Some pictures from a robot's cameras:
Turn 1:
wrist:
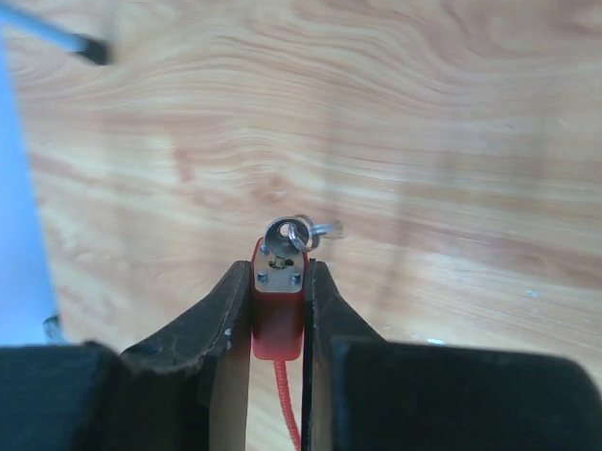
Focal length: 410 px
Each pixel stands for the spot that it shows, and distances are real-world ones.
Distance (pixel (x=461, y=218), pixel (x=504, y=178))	2.5 centimetres.
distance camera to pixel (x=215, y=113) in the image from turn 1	26.8 centimetres.
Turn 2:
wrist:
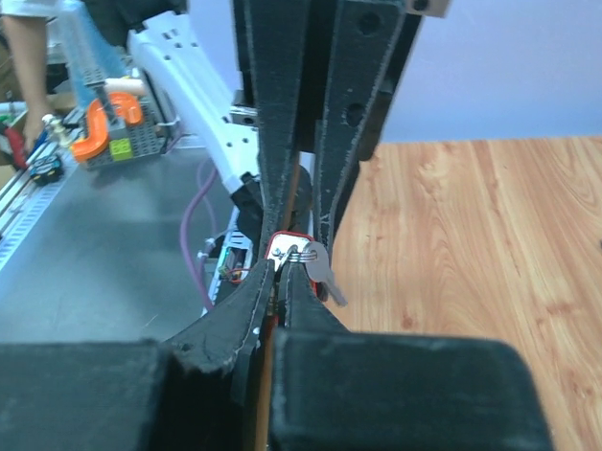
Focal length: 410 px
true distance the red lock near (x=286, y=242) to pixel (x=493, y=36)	61.5 centimetres.
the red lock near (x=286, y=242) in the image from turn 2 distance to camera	15.6 centimetres.
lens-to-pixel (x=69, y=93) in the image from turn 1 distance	38.8 centimetres.
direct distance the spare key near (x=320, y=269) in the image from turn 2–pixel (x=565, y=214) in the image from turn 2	52.8 centimetres.
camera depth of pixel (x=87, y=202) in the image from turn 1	42.0 centimetres.
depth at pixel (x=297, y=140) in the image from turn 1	23.2 centimetres.
